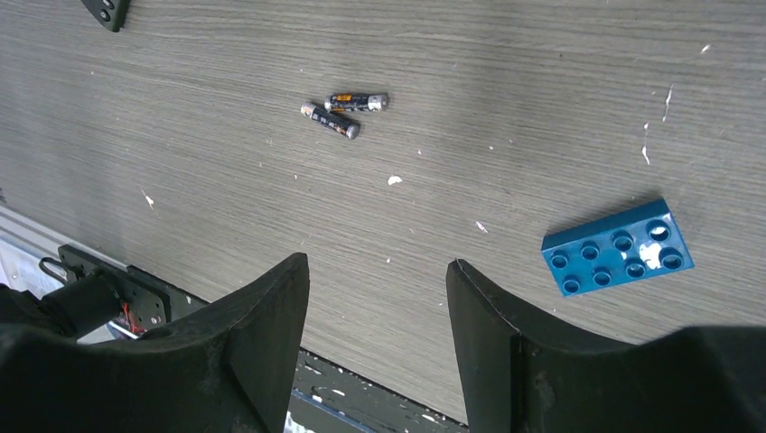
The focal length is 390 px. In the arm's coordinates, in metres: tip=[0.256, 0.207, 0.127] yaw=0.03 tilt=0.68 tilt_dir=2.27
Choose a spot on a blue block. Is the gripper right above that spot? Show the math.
Blue block: pixel (623, 248)
Spot straight below the gripper: (463, 186)
Gap right in the image ~ 0.091 m
Gap up in the image ~ -0.015 m
Image right, in the arm's axes = (cos(yaw), sin(yaw)) = (cos(0.03), sin(0.03)) = (1.000, 0.030)
Image up, in the arm's axes = (-sin(yaw), cos(yaw)) = (-0.030, 1.000)
Move = gap right * image right + gap up * image up = 0.091 * (1.000, 0.030) + (-0.015) * (-0.030, 1.000) = (0.091, -0.012) m
Target = tip + move = (0.256, 0.207) + (0.091, -0.012) = (0.347, 0.195) m
Distance to move = sqrt(0.091**2 + (-0.012)**2) = 0.092 m
Lined up (within 0.02 m)? 0.092 >= 0.02, so no
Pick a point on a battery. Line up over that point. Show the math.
Battery: pixel (341, 125)
Spot straight below the gripper: (463, 186)
Gap right in the image ~ -0.081 m
Gap up in the image ~ 0.033 m
Image right, in the arm's axes = (cos(yaw), sin(yaw)) = (cos(0.03), sin(0.03)) = (1.000, 0.030)
Image up, in the arm's axes = (-sin(yaw), cos(yaw)) = (-0.030, 1.000)
Move = gap right * image right + gap up * image up = -0.081 * (1.000, 0.030) + 0.033 * (-0.030, 1.000) = (-0.082, 0.031) m
Target = tip + move = (0.256, 0.207) + (-0.082, 0.031) = (0.174, 0.238) m
Distance to move = sqrt((-0.082)**2 + 0.031**2) = 0.088 m
Lined up before the move (within 0.02 m)? 0.088 >= 0.02, so no
